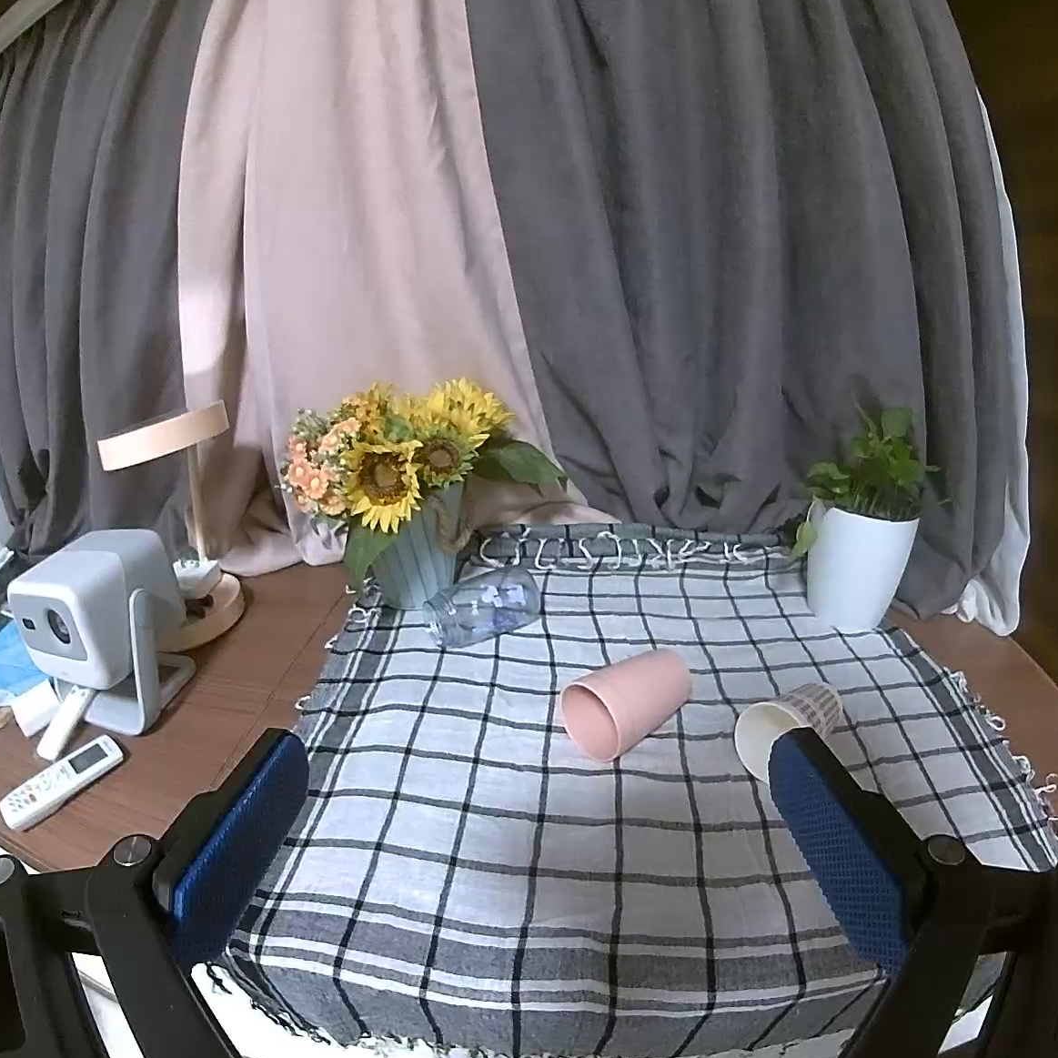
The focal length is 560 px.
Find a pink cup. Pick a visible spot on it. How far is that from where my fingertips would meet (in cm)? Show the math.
Where the fingertips would meet: at (537, 719), depth ~ 13.1 cm
Pink cup: at (623, 701), depth ~ 43.9 cm
Forward = object depth - fingertip depth = 43.9 - 13.1 = 30.8 cm
Right of the fingertips ~ 6.9 cm
Down from the fingertips ~ 6.8 cm
Distance = sqrt(forward**2 + right**2 + down**2) = sqrt(30.8**2 + 6.9**2 + 6.8**2) = 32.3 cm
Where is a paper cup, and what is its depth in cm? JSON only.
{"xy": [810, 705], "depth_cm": 41.9}
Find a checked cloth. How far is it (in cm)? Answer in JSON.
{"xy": [471, 881], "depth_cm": 35.1}
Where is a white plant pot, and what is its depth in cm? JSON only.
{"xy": [855, 558], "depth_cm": 57.6}
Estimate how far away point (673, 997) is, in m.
0.263
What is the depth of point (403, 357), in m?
0.697
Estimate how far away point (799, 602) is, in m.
0.690
